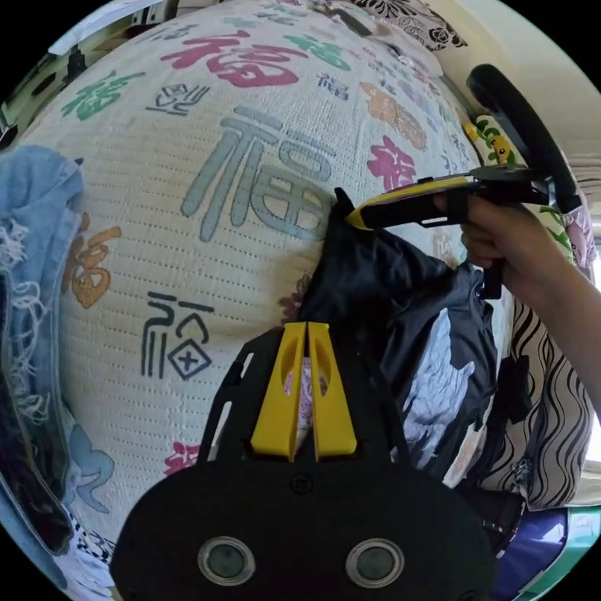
[INFO] pixel (x=463, y=284) distance to camera: 31.8 cm
[INFO] pixel (x=147, y=277) distance to camera: 15.1 cm
[INFO] pixel (x=178, y=344) distance to camera: 16.0 cm
[INFO] pixel (x=182, y=206) distance to camera: 16.6 cm
[INFO] pixel (x=164, y=315) distance to camera: 15.7 cm
[INFO] pixel (x=477, y=444) distance to camera: 52.4 cm
[INFO] depth to pixel (x=180, y=205): 16.5 cm
